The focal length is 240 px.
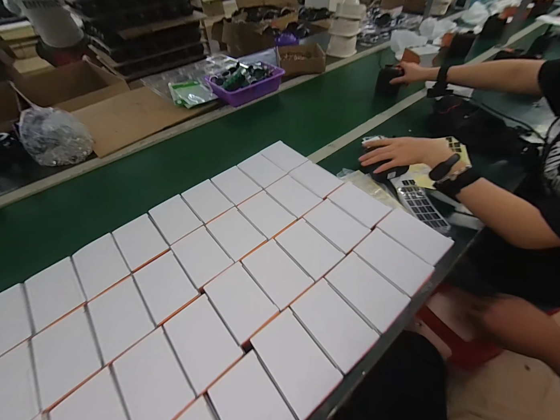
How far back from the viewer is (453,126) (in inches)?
27.06

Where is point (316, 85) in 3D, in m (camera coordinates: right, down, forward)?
(0.192, -0.650, 1.243)

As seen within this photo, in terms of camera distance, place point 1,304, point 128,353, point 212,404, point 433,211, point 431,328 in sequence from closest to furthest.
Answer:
point 212,404 < point 128,353 < point 1,304 < point 433,211 < point 431,328

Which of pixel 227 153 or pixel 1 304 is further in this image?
pixel 227 153

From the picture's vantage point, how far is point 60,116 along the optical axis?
0.771 m

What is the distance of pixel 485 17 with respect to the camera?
1399 millimetres

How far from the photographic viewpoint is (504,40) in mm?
1184

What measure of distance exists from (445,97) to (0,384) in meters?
1.087

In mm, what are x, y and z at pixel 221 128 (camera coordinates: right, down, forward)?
(-231, -325, 942)

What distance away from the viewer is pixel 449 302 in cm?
100.8

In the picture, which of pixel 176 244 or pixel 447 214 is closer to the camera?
pixel 176 244

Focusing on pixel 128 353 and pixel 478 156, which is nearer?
pixel 128 353

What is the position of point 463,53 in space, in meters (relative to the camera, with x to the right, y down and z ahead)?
(0.846, -0.722, 1.100)

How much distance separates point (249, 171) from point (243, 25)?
2.150 metres

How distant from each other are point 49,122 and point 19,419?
829 mm

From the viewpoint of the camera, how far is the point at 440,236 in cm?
37.5

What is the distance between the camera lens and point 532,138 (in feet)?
2.314

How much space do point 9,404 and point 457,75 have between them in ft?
3.817

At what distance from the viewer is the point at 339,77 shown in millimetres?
1234

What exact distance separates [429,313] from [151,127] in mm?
1392

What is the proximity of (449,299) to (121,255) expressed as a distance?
3.916 feet

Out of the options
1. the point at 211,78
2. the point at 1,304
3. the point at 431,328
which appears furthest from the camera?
the point at 431,328

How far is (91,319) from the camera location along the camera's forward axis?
322 mm
